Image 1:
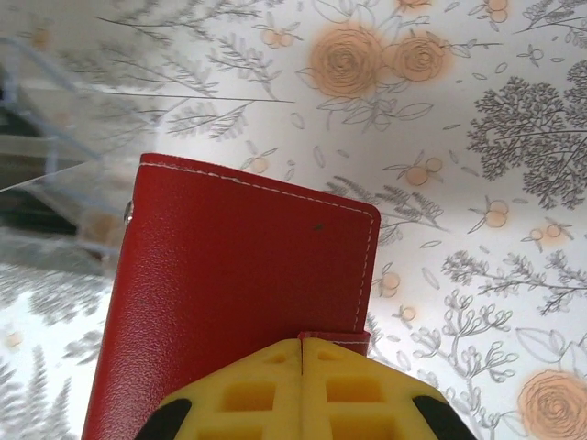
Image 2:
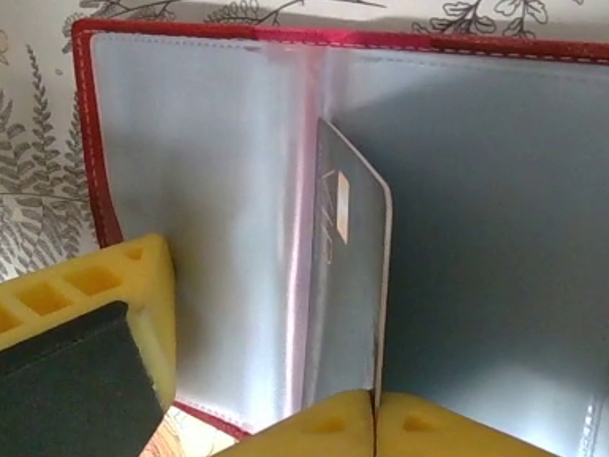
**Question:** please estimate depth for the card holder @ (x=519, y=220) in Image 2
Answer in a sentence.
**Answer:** The camera sees the card holder @ (x=519, y=220) in Image 2 at a depth of 10.5 centimetres.

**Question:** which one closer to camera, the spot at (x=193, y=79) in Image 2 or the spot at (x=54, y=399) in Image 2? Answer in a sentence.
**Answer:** Comparing the spot at (x=193, y=79) in Image 2 with the spot at (x=54, y=399) in Image 2, the nearer to the camera is the spot at (x=54, y=399) in Image 2.

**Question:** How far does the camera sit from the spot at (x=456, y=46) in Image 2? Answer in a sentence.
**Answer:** The photo places the spot at (x=456, y=46) in Image 2 at a depth of 10.8 centimetres.

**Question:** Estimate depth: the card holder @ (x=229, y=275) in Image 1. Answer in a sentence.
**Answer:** The camera is separated from the card holder @ (x=229, y=275) in Image 1 by 9.5 centimetres.

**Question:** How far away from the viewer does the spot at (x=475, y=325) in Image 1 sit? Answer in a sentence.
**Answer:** The spot at (x=475, y=325) in Image 1 sits 19.2 centimetres from the camera.

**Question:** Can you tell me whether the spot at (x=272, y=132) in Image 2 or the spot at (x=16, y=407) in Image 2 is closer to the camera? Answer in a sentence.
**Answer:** Between the spot at (x=272, y=132) in Image 2 and the spot at (x=16, y=407) in Image 2, the lens is nearest to the spot at (x=16, y=407) in Image 2.

